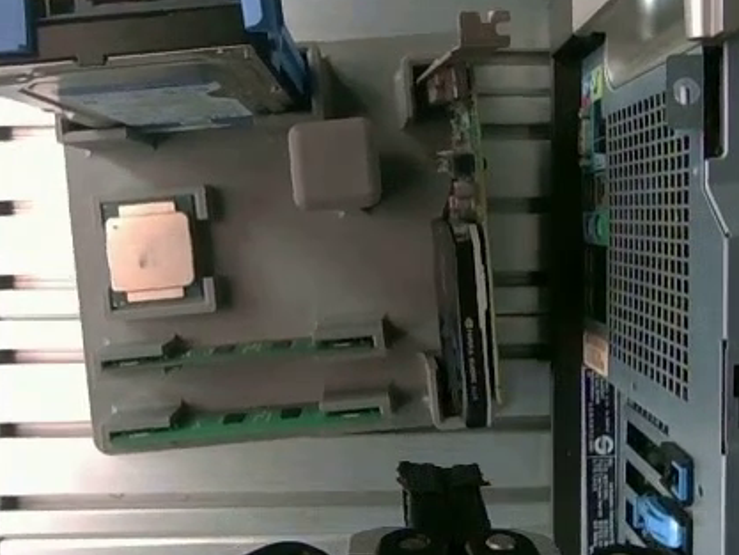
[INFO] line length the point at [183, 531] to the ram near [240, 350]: 4.4 inches.
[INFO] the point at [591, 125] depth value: 13.2 inches.
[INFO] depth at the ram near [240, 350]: 14.3 inches.
